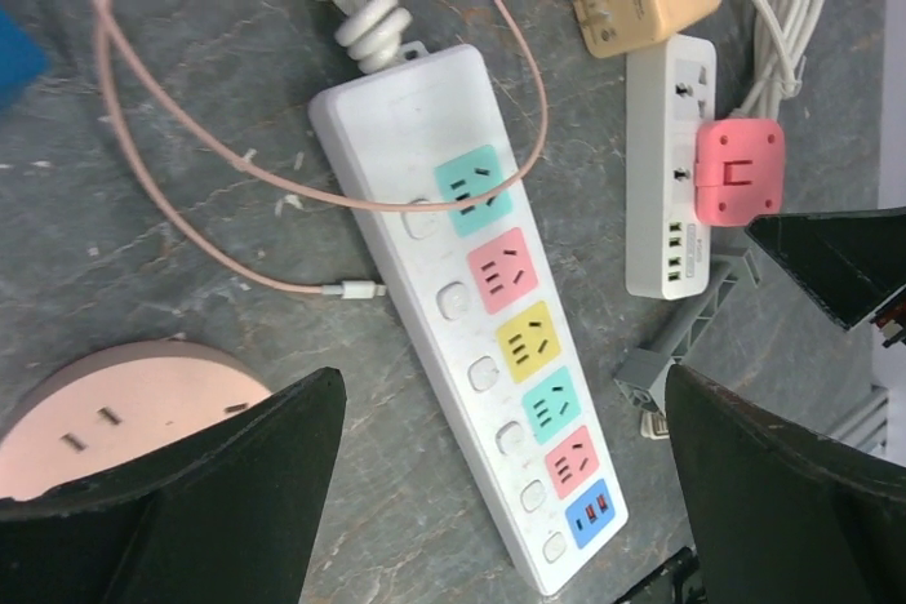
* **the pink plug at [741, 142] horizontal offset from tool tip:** Right by 145 millimeters.
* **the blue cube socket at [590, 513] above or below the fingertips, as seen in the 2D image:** Below.
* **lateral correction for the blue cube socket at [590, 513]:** Right.
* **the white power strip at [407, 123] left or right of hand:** Left.
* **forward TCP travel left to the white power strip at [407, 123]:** 131 millimeters.
